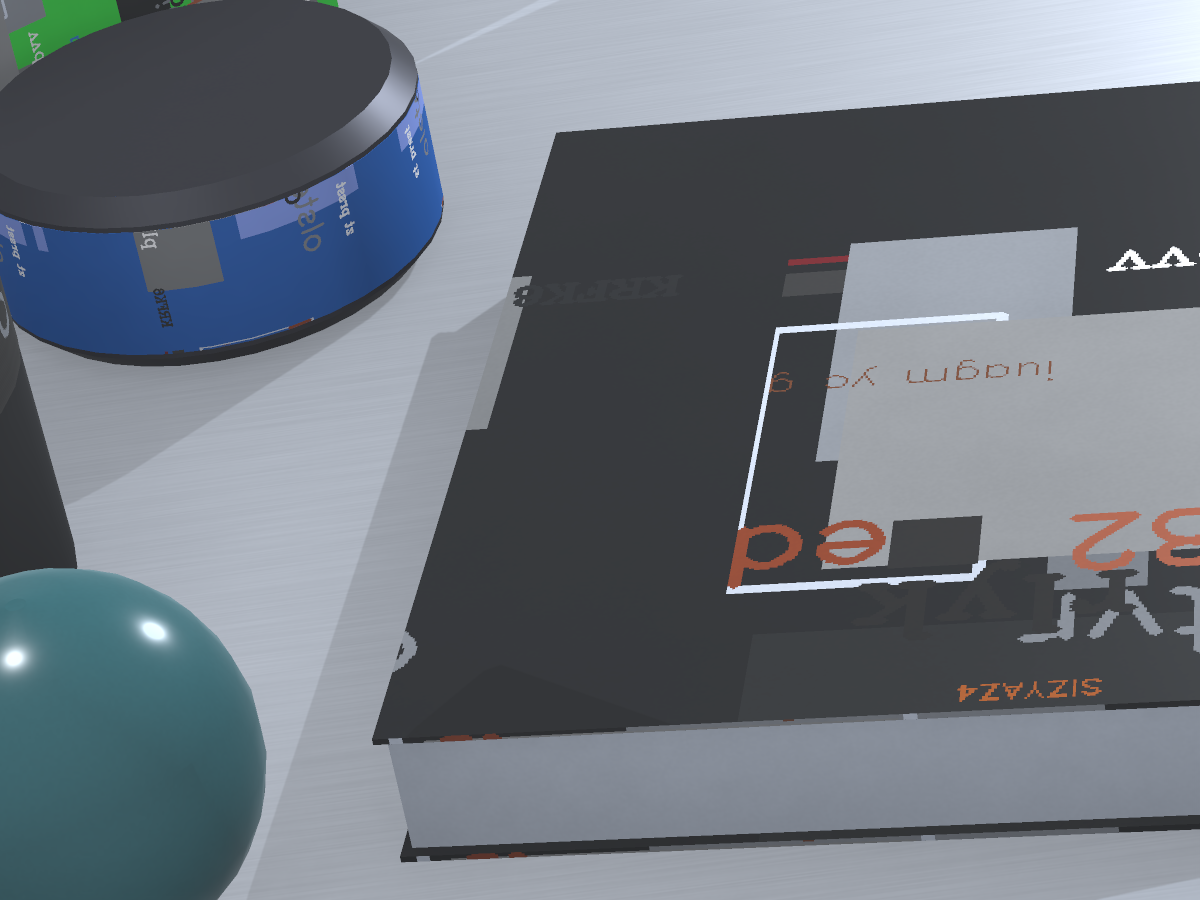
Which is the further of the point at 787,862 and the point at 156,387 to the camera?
the point at 156,387

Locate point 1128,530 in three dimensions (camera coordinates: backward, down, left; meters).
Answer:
(-0.561, 0.012, -0.077)

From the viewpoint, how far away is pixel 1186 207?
63.8 cm

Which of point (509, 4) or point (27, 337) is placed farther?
point (509, 4)

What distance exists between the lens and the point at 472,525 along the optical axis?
0.591 metres

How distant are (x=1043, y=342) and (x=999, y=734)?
0.095 meters

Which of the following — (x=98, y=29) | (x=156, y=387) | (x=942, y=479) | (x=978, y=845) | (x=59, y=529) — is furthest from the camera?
(x=98, y=29)

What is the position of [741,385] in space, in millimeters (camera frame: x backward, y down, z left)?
(-613, -10, -22)

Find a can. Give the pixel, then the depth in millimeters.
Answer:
[212, 181], 675 millimeters

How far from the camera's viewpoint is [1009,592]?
553 millimetres

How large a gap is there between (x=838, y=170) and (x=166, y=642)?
0.616ft

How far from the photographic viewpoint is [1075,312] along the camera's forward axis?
615 mm

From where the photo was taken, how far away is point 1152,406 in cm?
58.8

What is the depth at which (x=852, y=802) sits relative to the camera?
54.5 cm

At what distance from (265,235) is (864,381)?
125 millimetres

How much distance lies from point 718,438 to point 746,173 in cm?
8.6

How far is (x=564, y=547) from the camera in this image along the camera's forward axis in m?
0.581

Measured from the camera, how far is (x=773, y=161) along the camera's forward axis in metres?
0.675
